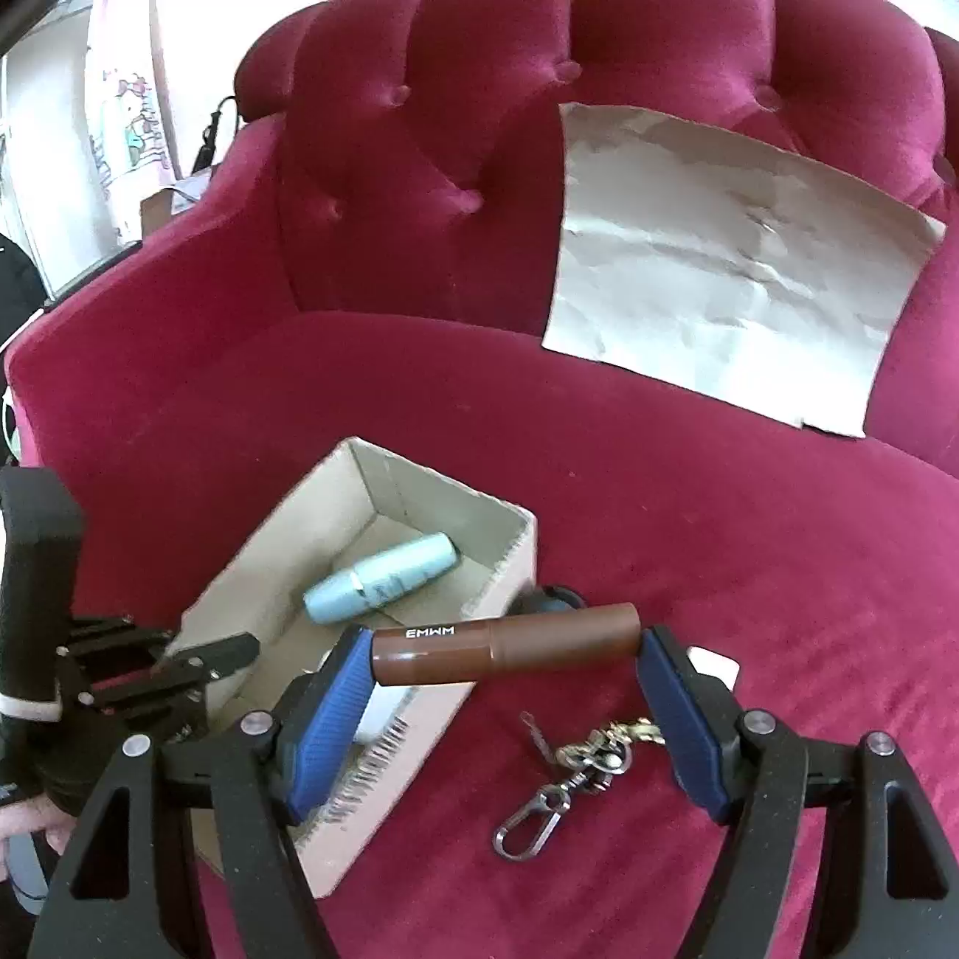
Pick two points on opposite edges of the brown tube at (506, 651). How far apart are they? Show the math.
Physical size ≈ 1.4 cm
Opposite edges: (503, 618), (509, 671)
Size in pixels = sqrt((509 - 503)^2 + (671 - 618)^2) = 53 px
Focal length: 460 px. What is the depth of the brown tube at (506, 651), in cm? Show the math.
Distance = focal length * physical size / size in pixels = 460 * 1.4 / 53 = 12.2 cm
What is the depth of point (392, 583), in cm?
23.5
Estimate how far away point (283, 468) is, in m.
0.328
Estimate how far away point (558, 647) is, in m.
0.114
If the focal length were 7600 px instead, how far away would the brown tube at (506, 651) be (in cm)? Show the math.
Distance = focal length * physical size / size in pixels = 7600 * 1.4 / 53 = 200.8 cm
